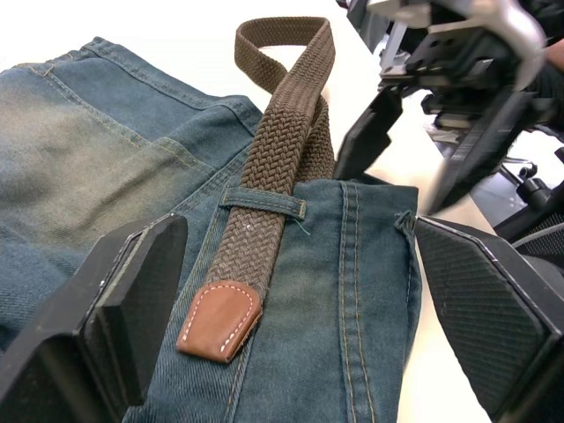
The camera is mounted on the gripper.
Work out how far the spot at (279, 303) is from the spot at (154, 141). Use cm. 16.1 cm
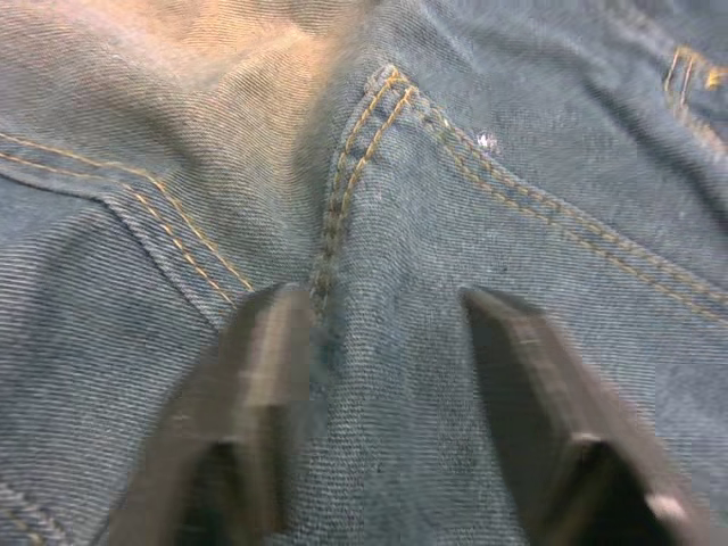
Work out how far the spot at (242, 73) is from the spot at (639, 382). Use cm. 13.9 cm
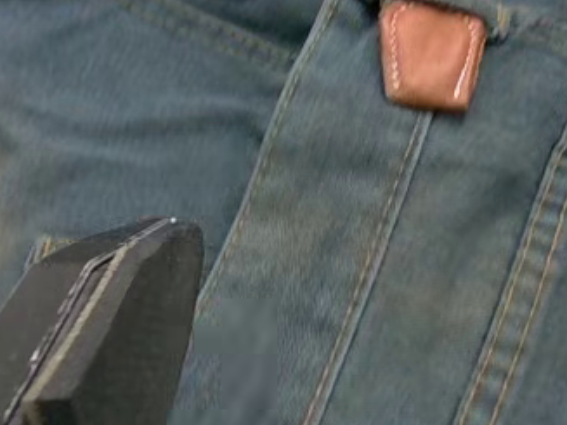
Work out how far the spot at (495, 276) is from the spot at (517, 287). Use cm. 0.7 cm
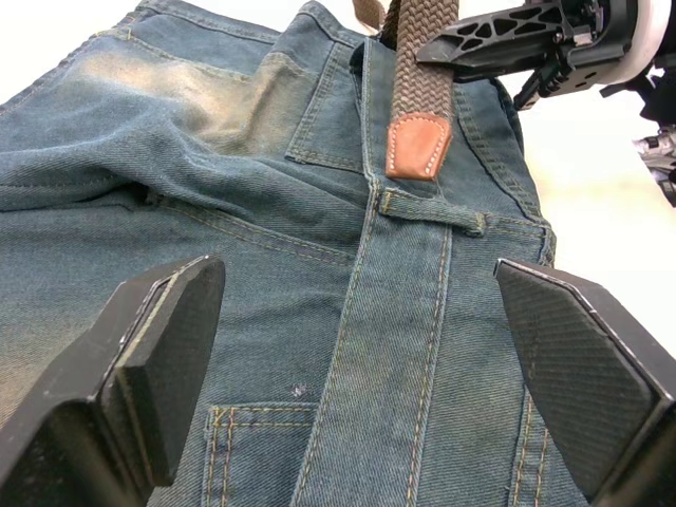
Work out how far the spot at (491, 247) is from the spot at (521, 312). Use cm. 11.6 cm
